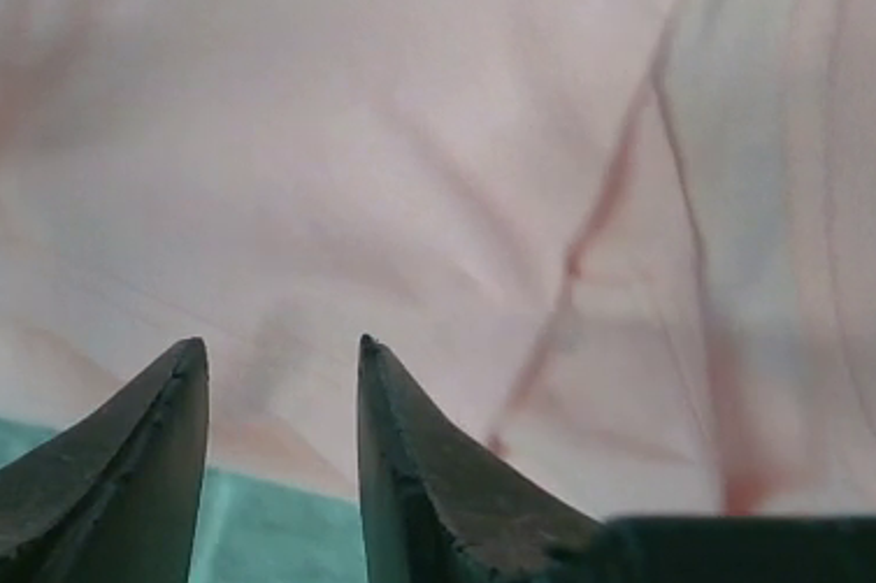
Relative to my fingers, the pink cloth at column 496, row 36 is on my right.
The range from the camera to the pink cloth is 21.4 cm.
